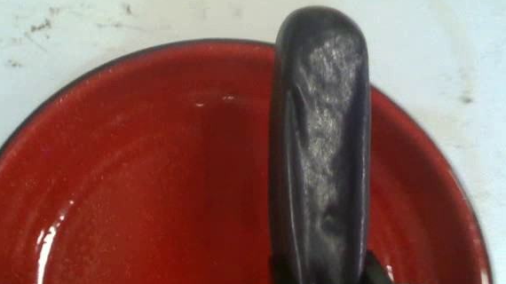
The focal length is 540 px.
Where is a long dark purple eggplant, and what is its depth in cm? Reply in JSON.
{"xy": [320, 111], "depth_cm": 16.7}
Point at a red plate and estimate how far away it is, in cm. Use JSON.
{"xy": [114, 220], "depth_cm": 27.2}
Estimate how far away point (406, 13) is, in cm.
31.7
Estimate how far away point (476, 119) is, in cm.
30.7
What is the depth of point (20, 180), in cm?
25.1
